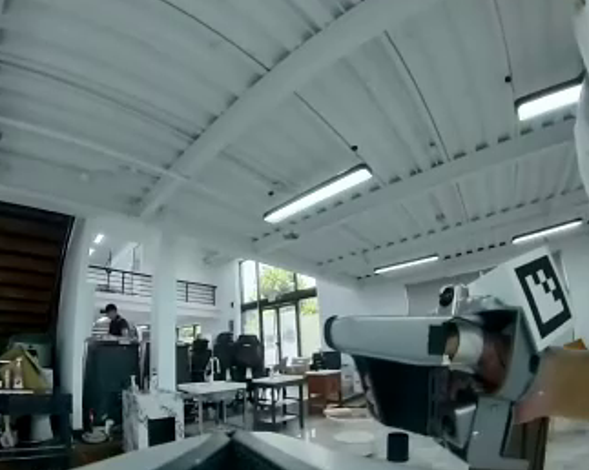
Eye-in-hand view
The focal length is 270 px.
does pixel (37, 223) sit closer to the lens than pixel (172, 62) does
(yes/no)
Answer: no
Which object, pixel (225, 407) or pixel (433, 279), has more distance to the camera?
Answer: pixel (433, 279)
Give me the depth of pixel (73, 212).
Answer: roughly 2.39 metres
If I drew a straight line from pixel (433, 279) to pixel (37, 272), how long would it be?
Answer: roughly 7.25 metres
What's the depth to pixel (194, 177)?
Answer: roughly 2.70 metres
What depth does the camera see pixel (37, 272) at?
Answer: roughly 2.56 metres
